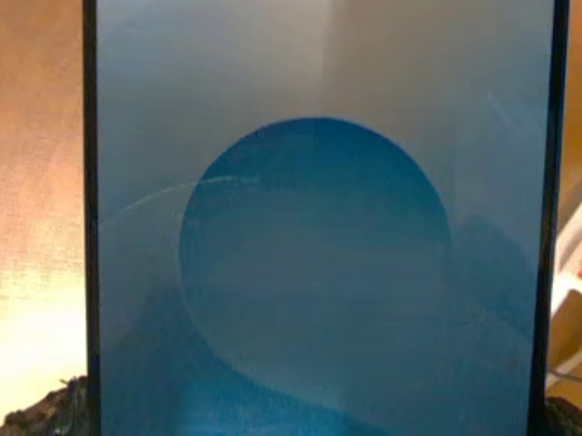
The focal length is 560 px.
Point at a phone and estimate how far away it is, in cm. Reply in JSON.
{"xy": [325, 71], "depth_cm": 8.8}
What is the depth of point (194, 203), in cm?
9.1
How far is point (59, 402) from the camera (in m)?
0.088
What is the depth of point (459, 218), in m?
0.089
